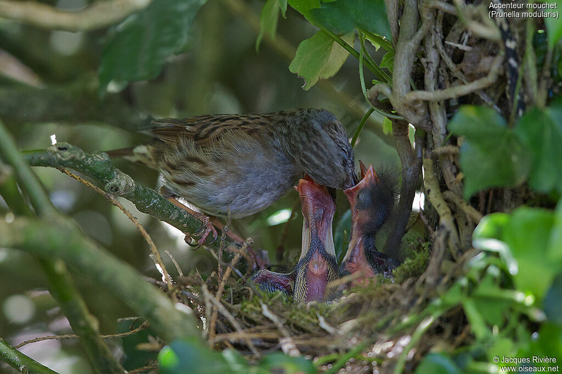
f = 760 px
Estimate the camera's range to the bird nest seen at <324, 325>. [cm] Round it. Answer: The camera is 28 cm from the bird nest seen at <324, 325>.
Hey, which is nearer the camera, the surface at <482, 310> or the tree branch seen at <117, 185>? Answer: The surface at <482, 310>, I think.
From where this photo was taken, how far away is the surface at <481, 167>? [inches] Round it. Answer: About 10 in.
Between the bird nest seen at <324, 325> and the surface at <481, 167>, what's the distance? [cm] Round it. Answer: Straight line: 8 cm.
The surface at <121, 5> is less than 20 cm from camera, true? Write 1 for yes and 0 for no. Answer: 0
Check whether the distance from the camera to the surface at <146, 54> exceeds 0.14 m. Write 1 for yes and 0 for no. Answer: 1
